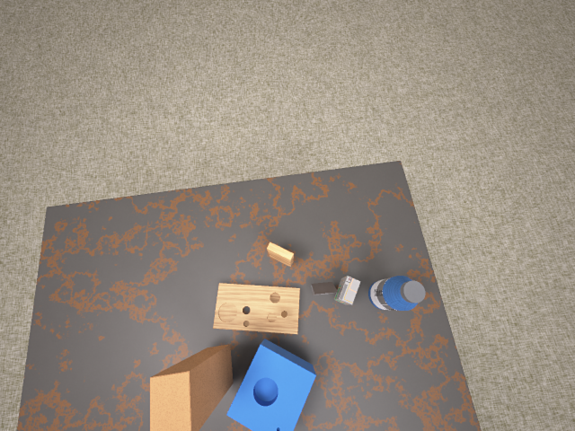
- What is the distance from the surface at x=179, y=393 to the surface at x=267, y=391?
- 18.2 cm
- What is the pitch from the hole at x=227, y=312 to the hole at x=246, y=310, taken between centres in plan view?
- 3.4 cm
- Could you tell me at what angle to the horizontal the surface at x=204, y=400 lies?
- 90 deg
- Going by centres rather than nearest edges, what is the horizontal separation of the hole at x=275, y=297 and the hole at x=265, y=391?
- 13.5 cm
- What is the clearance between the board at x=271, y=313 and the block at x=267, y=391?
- 1.2 cm
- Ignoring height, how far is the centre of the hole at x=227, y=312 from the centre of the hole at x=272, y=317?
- 8.1 cm
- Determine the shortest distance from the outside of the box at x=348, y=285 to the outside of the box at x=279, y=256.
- 9.8 cm
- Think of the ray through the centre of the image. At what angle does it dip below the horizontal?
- 72 deg
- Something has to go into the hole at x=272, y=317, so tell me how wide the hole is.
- 1.7 cm
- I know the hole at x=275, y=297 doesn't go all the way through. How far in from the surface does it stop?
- 1.2 cm
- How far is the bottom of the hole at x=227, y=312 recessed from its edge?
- 0.4 cm
